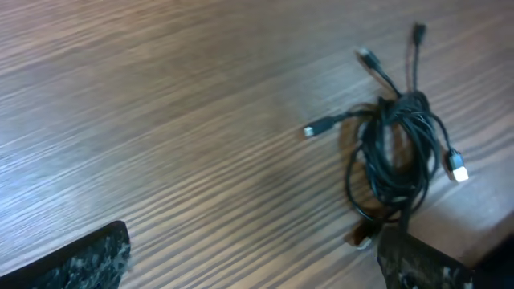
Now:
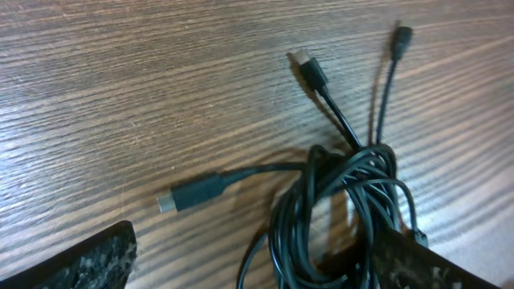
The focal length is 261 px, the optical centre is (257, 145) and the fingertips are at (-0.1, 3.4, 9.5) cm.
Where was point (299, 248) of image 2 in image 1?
[381, 152]
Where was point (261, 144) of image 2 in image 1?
[347, 102]
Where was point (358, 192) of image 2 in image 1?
[408, 123]
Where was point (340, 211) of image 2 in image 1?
[398, 139]
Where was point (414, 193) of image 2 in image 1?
[447, 127]
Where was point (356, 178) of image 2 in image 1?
[403, 113]
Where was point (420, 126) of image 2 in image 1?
[443, 84]
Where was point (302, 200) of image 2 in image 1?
[379, 122]
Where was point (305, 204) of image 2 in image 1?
[381, 123]
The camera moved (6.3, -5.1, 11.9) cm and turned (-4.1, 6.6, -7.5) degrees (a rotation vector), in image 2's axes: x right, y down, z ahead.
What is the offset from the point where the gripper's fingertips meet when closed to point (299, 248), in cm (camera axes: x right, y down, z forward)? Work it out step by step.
Same point in image 1: (381, 152)
Lens distortion: small
Corrected for the turn = (381, 152) rotated by (4.1, -6.6, 7.5) degrees = (345, 147)
Parallax in y = 147 − 248 = -101 px
Pixels from centre = 147 − 145 = 2 px
Depth = (focal length × move down − pixels from centre × move ahead) / parallax = (261 × (-5.1) − 2 × 11.9) / (-101) = (-1331.1 − 23.8) / (-101) = -1354.9 / (-101) = 13.4 cm
Right of the camera = (x − centre x) × depth / focal length = (299 − 257) × 13.4 / 261 = 2.2 cm
Down from the camera = (y − centre y) × depth / focal length = (248 − 145) × 13.4 / 261 = 5.3 cm
Offset = (right, down, depth) − fingertips = (2.2, 5.3, 13.4) − (-0.1, 3.4, 9.5) = (2.3, 1.9, 3.9) cm
If I closed now, would that point be between the fingertips? no
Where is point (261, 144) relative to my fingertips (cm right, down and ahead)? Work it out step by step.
Same point in image 1: (347, 102)
Lens distortion: small
Corrected for the turn = (347, 102) rotated by (4.1, -6.6, 7.5) degrees = (321, 94)
Parallax in x = 321 − 261 = 60 px
Pixels from centre = 321 − 257 = 64 px
Depth = (focal length × move right − pixels from centre × move ahead) / parallax = (261 × 6.3 − 64 × 11.9) / 60 = (1644.3 − 761.6) / 60 = 882.7 / 60 = 14.7 cm
Right of the camera = (x − centre x) × depth / focal length = (261 − 257) × 14.7 / 261 = 0.2 cm
Down from the camera = (y − centre y) × depth / focal length = (144 − 145) × 14.7 / 261 = -0.1 cm
Offset = (right, down, depth) − fingertips = (0.2, -0.1, 14.7) − (-0.1, 3.4, 9.5) = (0.3, -3.5, 5.2) cm
If I closed now, would that point be between the fingertips? no
